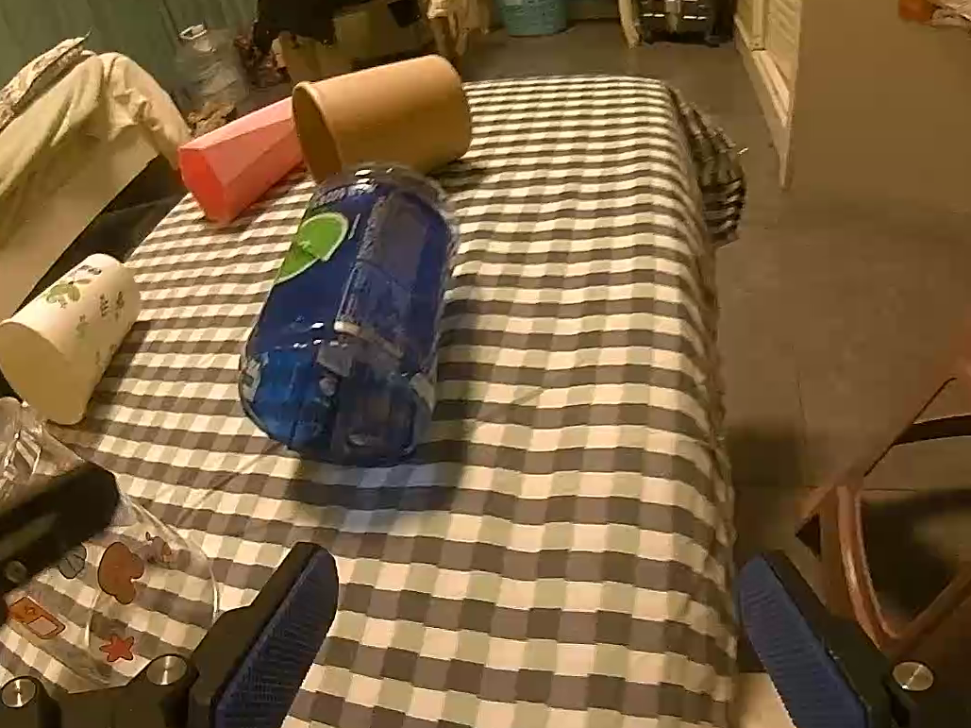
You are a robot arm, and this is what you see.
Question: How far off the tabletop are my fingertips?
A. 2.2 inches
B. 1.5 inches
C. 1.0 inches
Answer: B

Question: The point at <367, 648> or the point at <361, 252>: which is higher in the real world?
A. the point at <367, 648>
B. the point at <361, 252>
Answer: B

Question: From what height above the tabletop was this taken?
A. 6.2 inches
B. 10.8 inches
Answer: A

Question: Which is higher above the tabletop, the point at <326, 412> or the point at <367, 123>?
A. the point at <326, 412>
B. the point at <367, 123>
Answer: B

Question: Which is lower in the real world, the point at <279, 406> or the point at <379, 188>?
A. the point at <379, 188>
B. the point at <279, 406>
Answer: B

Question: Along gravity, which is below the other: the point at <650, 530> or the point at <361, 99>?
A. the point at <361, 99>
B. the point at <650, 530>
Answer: B

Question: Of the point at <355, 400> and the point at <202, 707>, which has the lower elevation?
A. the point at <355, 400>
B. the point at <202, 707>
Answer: A

